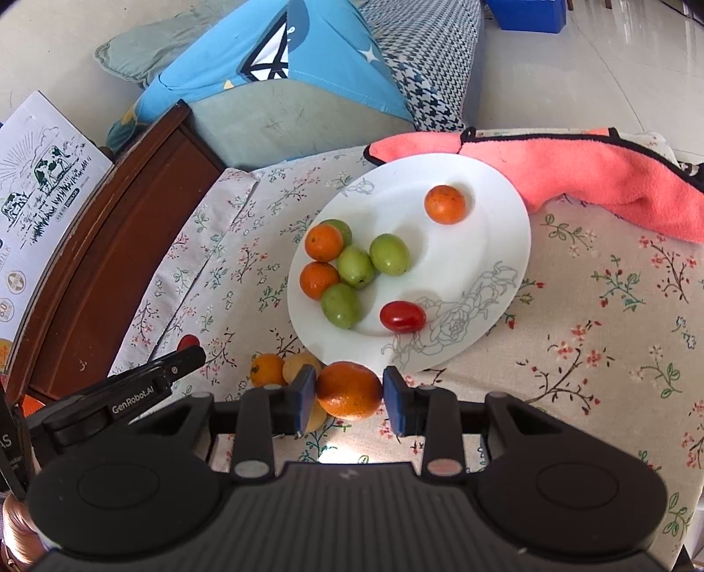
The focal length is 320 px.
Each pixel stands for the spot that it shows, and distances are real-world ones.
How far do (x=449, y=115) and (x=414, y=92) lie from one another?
8.0 centimetres

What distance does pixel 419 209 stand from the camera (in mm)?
266

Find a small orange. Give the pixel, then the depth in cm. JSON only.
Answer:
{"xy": [350, 390], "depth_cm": 13.0}

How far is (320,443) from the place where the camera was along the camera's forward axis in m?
0.21

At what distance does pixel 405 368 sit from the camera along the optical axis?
0.644 feet

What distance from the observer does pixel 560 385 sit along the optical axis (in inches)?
6.19

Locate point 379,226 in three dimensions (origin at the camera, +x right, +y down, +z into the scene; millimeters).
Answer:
(28, -61, 280)

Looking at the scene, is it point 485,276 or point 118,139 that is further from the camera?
point 118,139

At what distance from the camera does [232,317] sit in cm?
32.3

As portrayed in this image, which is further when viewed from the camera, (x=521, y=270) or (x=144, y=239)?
(x=144, y=239)

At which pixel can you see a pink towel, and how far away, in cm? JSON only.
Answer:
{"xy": [571, 176], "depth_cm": 17.8}

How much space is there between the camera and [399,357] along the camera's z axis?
20.3cm

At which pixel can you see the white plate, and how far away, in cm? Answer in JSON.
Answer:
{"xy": [497, 228], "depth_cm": 20.9}

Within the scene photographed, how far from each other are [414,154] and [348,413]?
0.26 metres

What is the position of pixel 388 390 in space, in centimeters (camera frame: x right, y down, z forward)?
(1.6, 3.5, 12.0)

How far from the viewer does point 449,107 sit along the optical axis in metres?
0.42

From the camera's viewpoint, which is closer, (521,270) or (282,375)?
(521,270)

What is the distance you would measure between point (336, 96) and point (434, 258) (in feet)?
0.80

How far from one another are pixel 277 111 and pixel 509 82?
939 millimetres

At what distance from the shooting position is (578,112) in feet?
2.12
